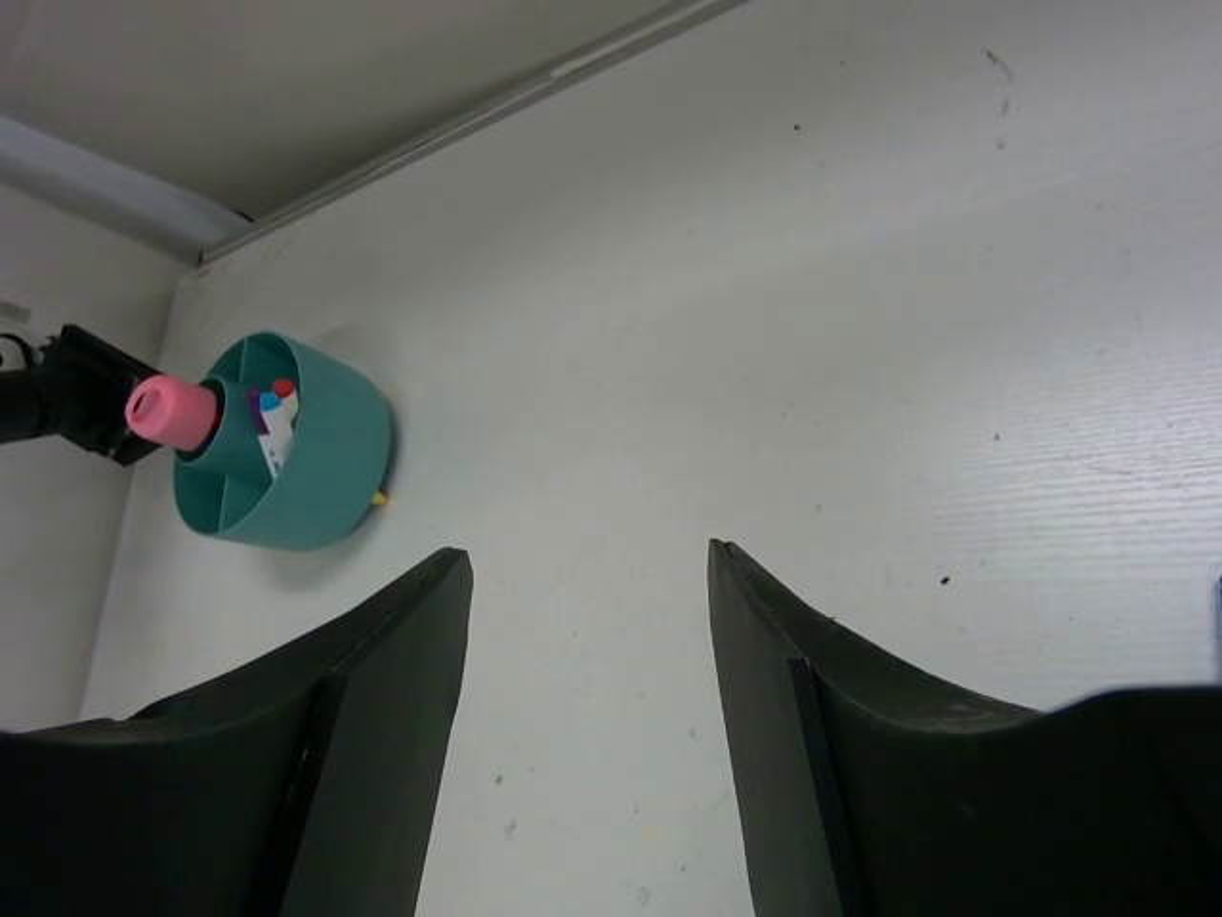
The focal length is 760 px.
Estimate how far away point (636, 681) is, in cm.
40.6
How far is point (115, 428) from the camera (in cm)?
64.2
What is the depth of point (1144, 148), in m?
0.338
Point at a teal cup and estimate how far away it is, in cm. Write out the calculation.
Position in the image: (226, 495)
Endpoints: (253, 543), (321, 355)
Size in pixels = √((321 - 253)² + (543 - 355)²) = 200 px
Actual size ≈ 13.2 cm
Depth = focal length × actual size / size in pixels = 760 × 13.2 / 200 = 50.2 cm
